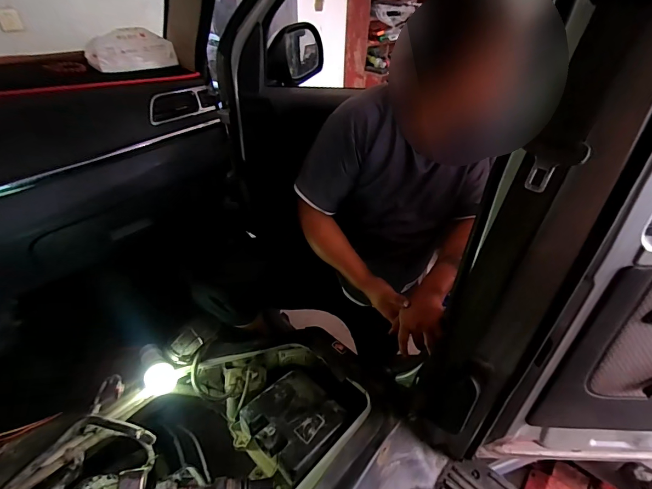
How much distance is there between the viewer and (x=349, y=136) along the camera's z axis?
744 mm

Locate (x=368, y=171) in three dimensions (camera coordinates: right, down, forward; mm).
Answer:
(93, -153, 771)

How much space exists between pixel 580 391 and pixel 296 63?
138.9 centimetres

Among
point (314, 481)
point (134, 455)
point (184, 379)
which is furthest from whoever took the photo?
point (134, 455)

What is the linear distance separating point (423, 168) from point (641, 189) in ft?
1.289

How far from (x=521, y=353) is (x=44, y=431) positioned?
941mm

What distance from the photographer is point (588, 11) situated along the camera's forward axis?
330mm

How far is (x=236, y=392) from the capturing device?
2.965 feet

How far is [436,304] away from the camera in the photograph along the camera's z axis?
74.8 cm

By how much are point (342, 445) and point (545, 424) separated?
0.443 m

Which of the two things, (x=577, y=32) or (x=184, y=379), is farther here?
(x=184, y=379)

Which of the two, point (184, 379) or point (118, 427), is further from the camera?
point (184, 379)

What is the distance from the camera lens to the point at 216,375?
106.1 centimetres

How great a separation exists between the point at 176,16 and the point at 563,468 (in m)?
2.065

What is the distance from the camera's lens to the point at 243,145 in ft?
3.778

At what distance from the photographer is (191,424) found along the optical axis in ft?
4.077

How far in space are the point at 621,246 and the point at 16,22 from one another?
8.490 ft

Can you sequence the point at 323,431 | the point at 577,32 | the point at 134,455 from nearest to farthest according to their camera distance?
1. the point at 577,32
2. the point at 323,431
3. the point at 134,455

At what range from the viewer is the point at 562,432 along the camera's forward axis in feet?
3.069

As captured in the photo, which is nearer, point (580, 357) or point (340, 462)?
point (580, 357)

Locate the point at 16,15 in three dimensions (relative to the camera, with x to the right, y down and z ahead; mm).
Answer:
(-1462, -1093, 1888)

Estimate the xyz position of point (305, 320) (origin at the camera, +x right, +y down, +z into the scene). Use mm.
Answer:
(-93, 376, 1833)

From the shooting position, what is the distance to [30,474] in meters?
0.725
